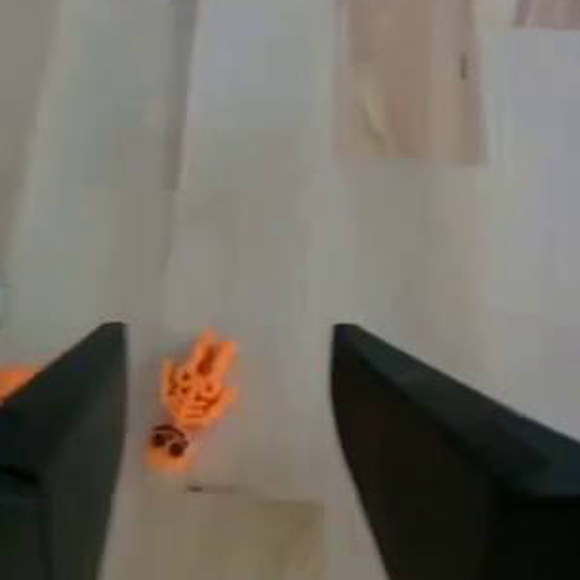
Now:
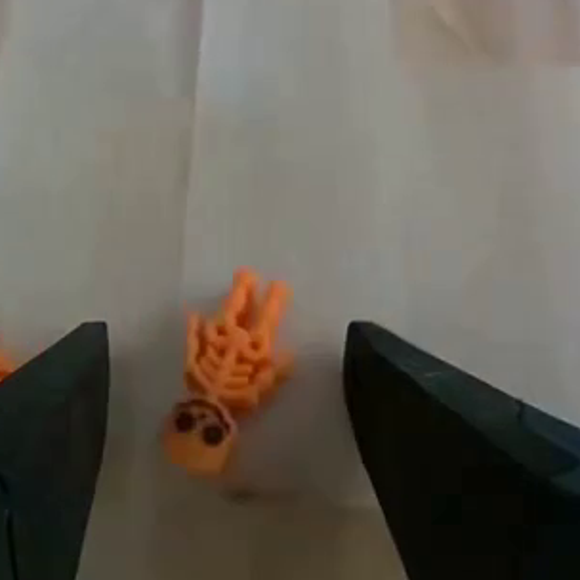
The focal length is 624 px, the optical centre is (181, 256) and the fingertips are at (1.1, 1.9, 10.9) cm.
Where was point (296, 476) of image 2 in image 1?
[239, 475]
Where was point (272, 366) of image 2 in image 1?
[220, 401]
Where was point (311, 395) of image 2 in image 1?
[252, 419]
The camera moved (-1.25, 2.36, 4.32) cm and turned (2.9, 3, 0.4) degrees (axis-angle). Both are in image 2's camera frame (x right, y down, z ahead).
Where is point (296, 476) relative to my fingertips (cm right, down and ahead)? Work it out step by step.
Same point in image 1: (239, 475)
Lens distortion: small
Without the rotation = (239, 475) rotated by (-2.9, -3, -0.4) degrees = (209, 510)
Shift in x = 209 - 296 = -87 px
Pixels from centre = 209 - 181 = 28 px
Depth = (focal length * move right - pixels from centre * move ahead) / shift = (624 * (-1.25) - 28 * 4.32) / (-87) = (-780 - 120.96) / (-87) = -900.96 / (-87) = 10.4 cm
Right of the camera = (x - centre x) * depth / focal length = (296 - 181) * 10.4 / 624 = 1.9 cm
Down from the camera = (y - centre y) * depth / focal length = (476 - 256) * 10.4 / 624 = 3.7 cm
From the fingertips = (right, down, depth) - fingertips = (1.9, 3.7, 10.4) - (1.1, 1.9, 10.9) = (0.8, 1.8, -0.5) cm
Between the fingers? maybe
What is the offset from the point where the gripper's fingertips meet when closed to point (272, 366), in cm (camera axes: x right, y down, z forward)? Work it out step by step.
Same point in image 1: (220, 401)
Lens distortion: small
Without the rotation = (220, 401) rotated by (-2.9, -3, -0.4) degrees = (189, 434)
Shift in x = 189 - 272 = -83 px
Pixels from centre = 189 - 181 = 8 px
Depth = (focal length * move right - pixels from centre * move ahead) / shift = (624 * (-1.25) - 8 * 4.32) / (-83) = (-780 - 34.56) / (-83) = -814.56 / (-83) = 9.8 cm
Right of the camera = (x - centre x) * depth / focal length = (272 - 181) * 9.8 / 624 = 1.4 cm
Down from the camera = (y - centre y) * depth / focal length = (366 - 256) * 9.8 / 624 = 1.7 cm
From the fingertips = (right, down, depth) - fingertips = (1.4, 1.7, 9.8) - (1.1, 1.9, 10.9) = (0.3, -0.2, -1.1) cm
Between the fingers? yes
